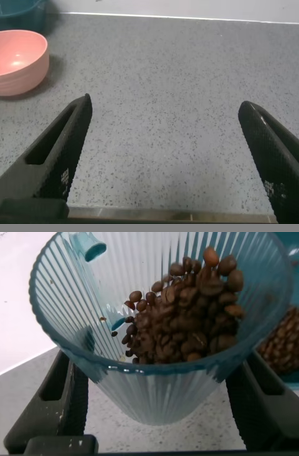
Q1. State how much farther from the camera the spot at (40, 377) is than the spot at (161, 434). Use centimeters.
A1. About 16.6 cm.

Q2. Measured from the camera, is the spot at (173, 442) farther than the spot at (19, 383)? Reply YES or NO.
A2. NO.

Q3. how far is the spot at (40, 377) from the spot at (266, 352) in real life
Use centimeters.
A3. About 43.6 cm.

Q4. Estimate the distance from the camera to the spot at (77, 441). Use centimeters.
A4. About 6.0 cm.

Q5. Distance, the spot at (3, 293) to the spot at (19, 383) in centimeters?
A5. About 24.3 cm.

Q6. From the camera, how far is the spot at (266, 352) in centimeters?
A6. About 24.6 cm.

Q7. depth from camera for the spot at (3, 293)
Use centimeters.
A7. About 32.2 cm.

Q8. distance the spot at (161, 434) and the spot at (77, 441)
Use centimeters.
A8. About 24.0 cm.

